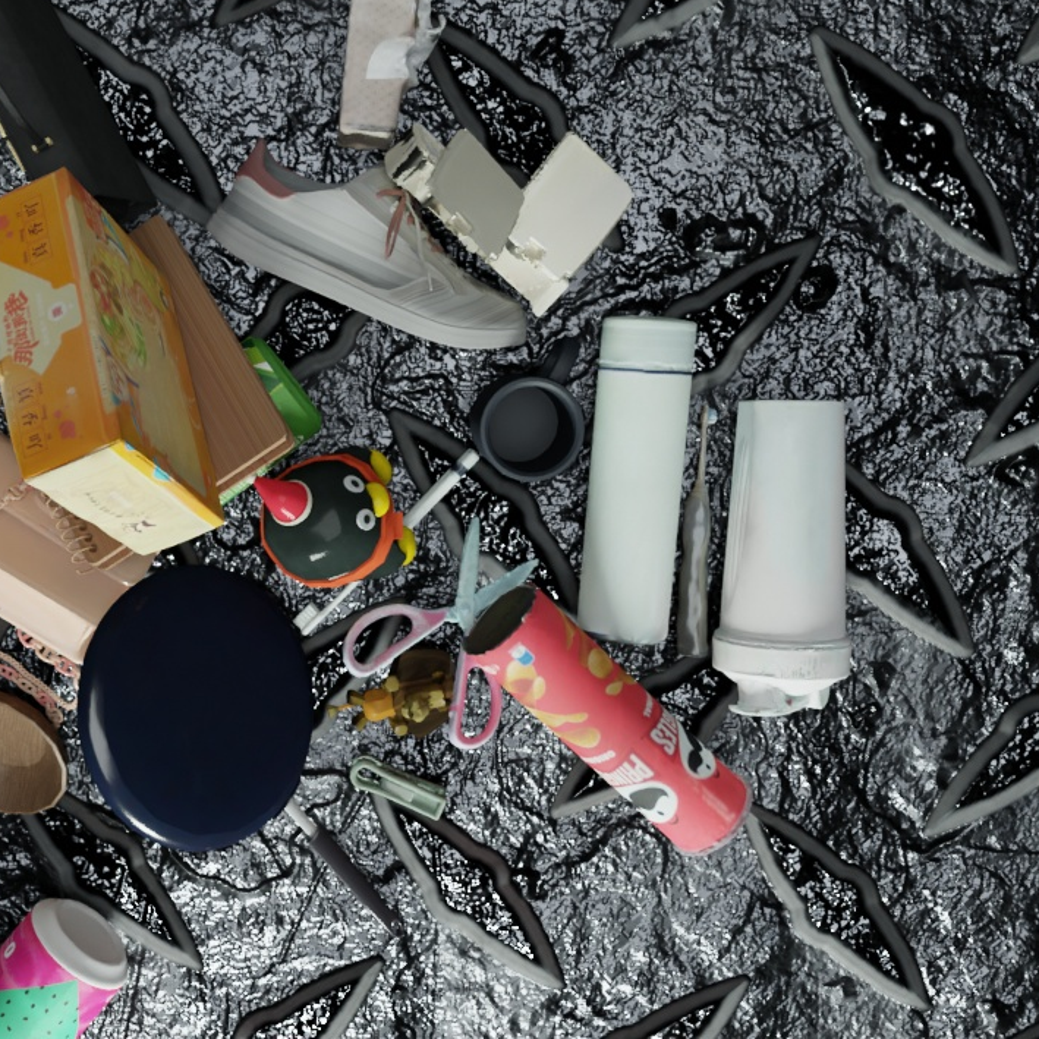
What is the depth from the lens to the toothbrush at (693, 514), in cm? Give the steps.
Edge pixels: (702, 402), (696, 657)
Real size across the view ~ 18.7 cm
Apparent size = sqrt((702 - 696)**2 + (657 - 402)**2) = 255 px
Focal length ~ 1340 px
Distance from the camera = focal length * real size / apparent size = 1340 * 18.7 / 255 = 98.3 cm
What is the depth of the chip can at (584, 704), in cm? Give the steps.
Edge pixels: (469, 628), (707, 852)
Real size across the view ~ 23.3 cm
Apparent size = sqrt((707 - 469)**2 + (852 - 628)**2) = 327 px
Distance from the camera = focal length * real size / apparent size = 1340 * 23.3 / 327 = 95.5 cm
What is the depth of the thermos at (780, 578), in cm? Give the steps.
Edge pixels: (782, 400), (780, 716)
Real size across the view ~ 22.5 cm
Apparent size = sqrt((782 - 780)**2 + (716 - 400)**2) = 316 px
Distance from the camera = focal length * real size / apparent size = 1340 * 22.5 / 316 = 95.4 cm
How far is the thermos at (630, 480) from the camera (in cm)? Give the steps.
Edge pixels: (650, 316), (621, 642)
Real size across the view ~ 23.3 cm
Apparent size = sqrt((650 - 621)**2 + (642 - 316)**2) = 327 px
Distance from the camera = focal length * real size / apparent size = 1340 * 23.3 / 327 = 95.5 cm
